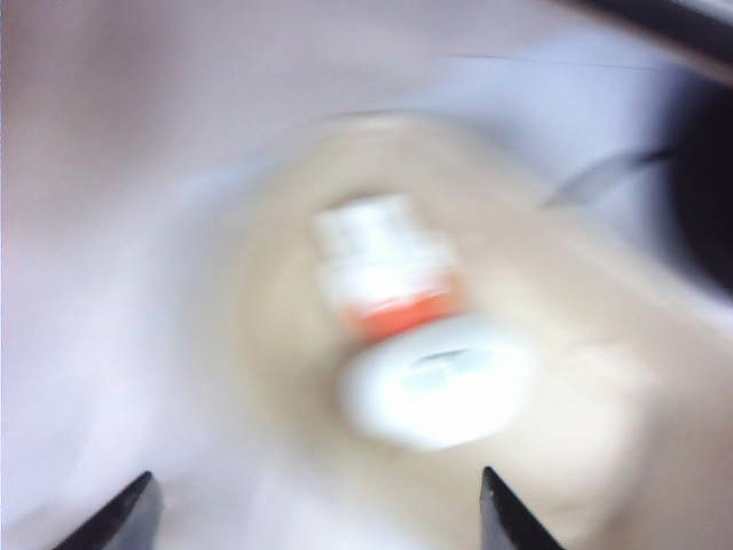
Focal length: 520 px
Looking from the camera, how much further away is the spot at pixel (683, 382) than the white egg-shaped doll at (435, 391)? 2.9 cm behind.
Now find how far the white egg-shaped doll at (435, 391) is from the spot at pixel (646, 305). 8.8 cm or so.
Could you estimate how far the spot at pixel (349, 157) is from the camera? The depth is 20.7 cm.
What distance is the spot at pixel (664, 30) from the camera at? Around 21.7 cm.
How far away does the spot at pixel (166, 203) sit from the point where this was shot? Roughly 20.3 cm from the viewpoint.
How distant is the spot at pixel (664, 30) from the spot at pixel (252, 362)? Looks like 21.6 cm.
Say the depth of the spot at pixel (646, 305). It's roughly 19.6 cm from the lens.
